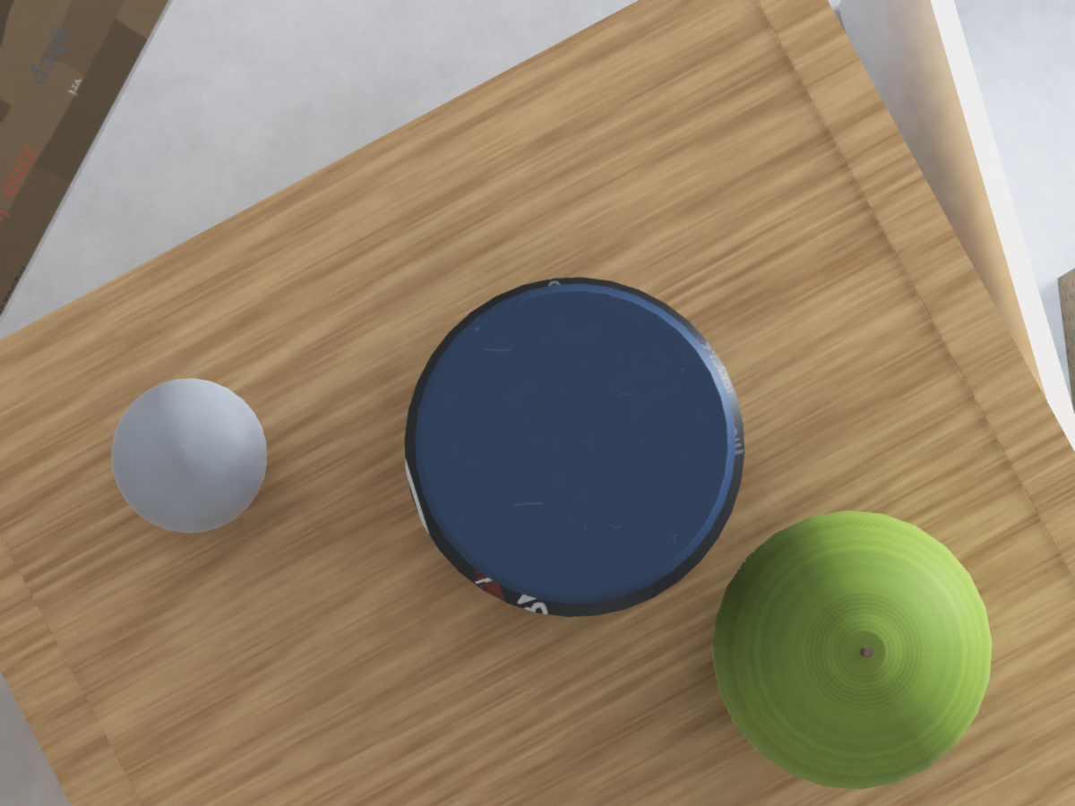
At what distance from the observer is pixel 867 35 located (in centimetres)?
125.5

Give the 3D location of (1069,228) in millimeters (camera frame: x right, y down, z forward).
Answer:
(220, -72, 1304)

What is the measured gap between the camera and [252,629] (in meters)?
0.890

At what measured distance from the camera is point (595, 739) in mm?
889

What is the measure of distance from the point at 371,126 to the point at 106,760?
0.477 meters

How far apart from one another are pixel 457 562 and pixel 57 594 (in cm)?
15.1

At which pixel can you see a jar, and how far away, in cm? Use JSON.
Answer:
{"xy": [574, 447], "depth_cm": 77.8}

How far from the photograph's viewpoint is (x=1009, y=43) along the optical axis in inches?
51.52

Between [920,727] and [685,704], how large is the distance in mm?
85

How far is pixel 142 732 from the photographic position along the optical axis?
88.9 cm

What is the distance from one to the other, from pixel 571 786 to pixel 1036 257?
1.606 feet

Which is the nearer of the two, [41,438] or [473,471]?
[473,471]

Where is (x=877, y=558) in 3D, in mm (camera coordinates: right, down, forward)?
(89, 41, 829)

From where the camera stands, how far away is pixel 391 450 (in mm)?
893

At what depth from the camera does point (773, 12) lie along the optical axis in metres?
0.900

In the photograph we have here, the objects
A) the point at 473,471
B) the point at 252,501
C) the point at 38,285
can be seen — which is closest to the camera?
the point at 473,471

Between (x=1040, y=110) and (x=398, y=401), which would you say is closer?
(x=398, y=401)

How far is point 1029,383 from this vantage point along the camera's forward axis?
2.933 feet
